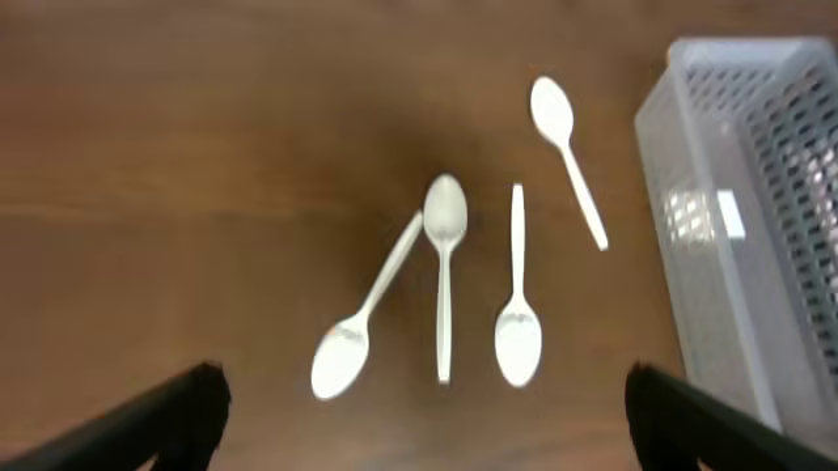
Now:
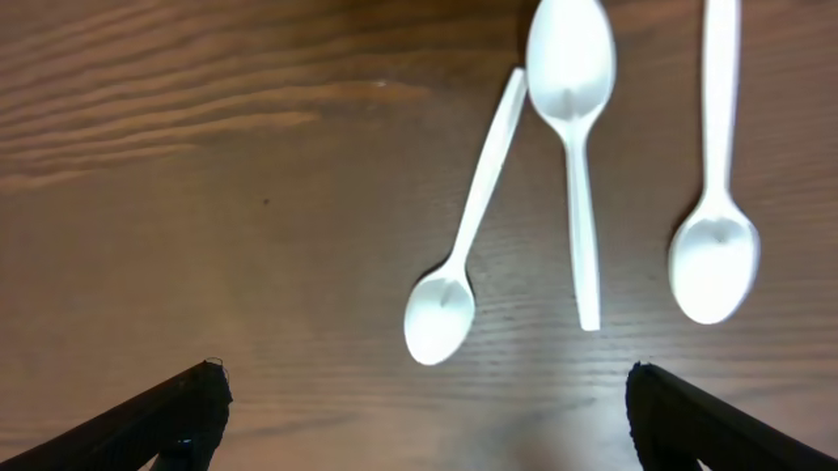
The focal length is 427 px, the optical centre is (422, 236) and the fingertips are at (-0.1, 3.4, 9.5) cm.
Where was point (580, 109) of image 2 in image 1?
[448, 236]
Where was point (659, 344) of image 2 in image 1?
[486, 399]
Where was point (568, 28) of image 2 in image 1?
[447, 195]
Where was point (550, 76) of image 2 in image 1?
[435, 216]
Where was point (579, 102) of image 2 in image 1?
[448, 232]
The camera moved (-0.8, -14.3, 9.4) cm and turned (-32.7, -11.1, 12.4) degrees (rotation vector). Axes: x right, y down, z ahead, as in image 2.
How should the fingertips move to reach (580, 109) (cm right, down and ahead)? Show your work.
Match in image 1: (448, 236)
Lens distortion: small
Corrected for the turn = (448, 236) rotated by (32.7, 11.1, -12.4) degrees = (517, -60)
Parallax in y = -60 − 109 = -169 px
Pixels from centre = -60 − 236 = -296 px
Depth = (focal length × move down − pixels from centre × move ahead) / parallax = (427 × (-14.3) − (-296) × 9.4) / (-169) = (-6106.1 − (-2782.4)) / (-169) = -3323.7 / (-169) = 19.7 cm
Right of the camera = (x − centre x) × depth / focal length = (580 − 422) × 19.7 / 427 = 7.3 cm
Down from the camera = (y − centre y) × depth / focal length = (109 − 236) × 19.7 / 427 = -5.9 cm
Offset = (right, down, depth) − fingertips = (7.3, -5.9, 19.7) − (-0.1, 3.4, 9.5) = (7.4, -9.3, 10.2) cm
If I closed now, would that point be between the fingertips? no
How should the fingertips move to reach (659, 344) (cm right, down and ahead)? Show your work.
Match in image 1: (486, 399)
Lens distortion: small
Corrected for the turn = (486, 399) rotated by (32.7, 11.1, -12.4) degrees = (579, 122)
Parallax in y = 122 − 344 = -222 px
Pixels from centre = 122 − 236 = -114 px
Depth = (focal length × move down − pixels from centre × move ahead) / parallax = (427 × (-14.3) − (-114) × 9.4) / (-222) = (-6106.1 − (-1071.6)) / (-222) = -5034.5 / (-222) = 22.7 cm
Right of the camera ≈ 12.8 cm
Down from the camera ≈ 5.8 cm
Offset = (right, down, depth) − fingertips = (12.8, 5.8, 22.7) − (-0.1, 3.4, 9.5) = (12.9, 2.4, 13.2) cm
If I closed now, would that point be between the fingertips? no
